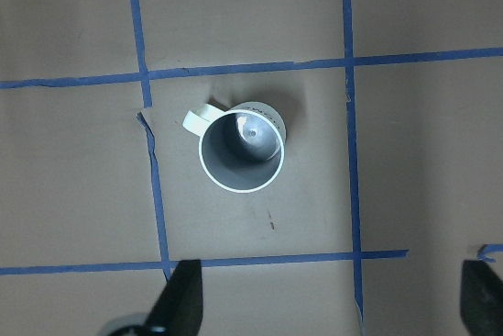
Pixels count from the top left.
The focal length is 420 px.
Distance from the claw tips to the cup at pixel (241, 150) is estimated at 361 mm.
